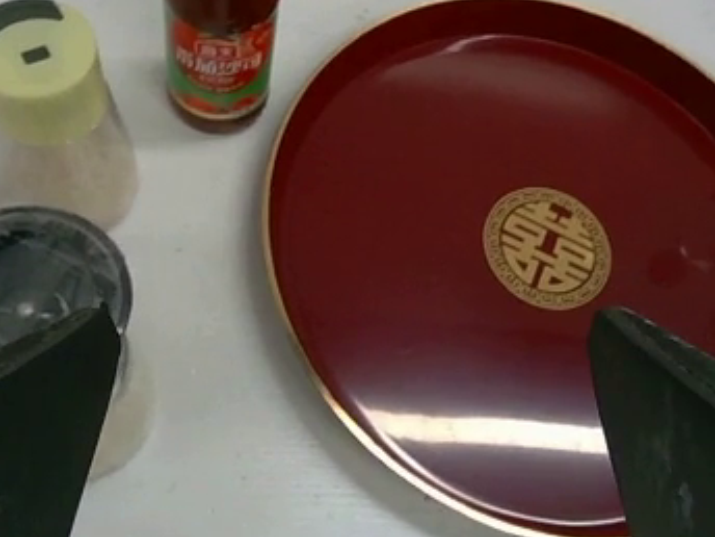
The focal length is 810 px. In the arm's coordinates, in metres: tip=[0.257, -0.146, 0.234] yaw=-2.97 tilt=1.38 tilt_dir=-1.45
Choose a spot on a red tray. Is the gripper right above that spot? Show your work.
Red tray: pixel (499, 169)
Spot straight below the gripper: (247, 523)
Gap right in the image ≈ 0.123 m
Gap up in the image ≈ 0.186 m
Image right, in the arm's axes = (cos(yaw), sin(yaw)) = (cos(-2.97), sin(-2.97)) = (-0.985, -0.171)
Image up, in the arm's axes = (-sin(yaw), cos(yaw)) = (0.171, -0.985)
Move = gap right × image right + gap up × image up = 0.123 × (-0.985, -0.171) + 0.186 × (0.171, -0.985) = (-0.089, -0.204) m
Goal = tip + move = (0.257, -0.146) + (-0.089, -0.204) = (0.168, -0.350) m
Distance to move = √((-0.089)² + (-0.204)²) = 0.223 m
Lined up (within 0.02 m)? 0.223 ≥ 0.02, so no
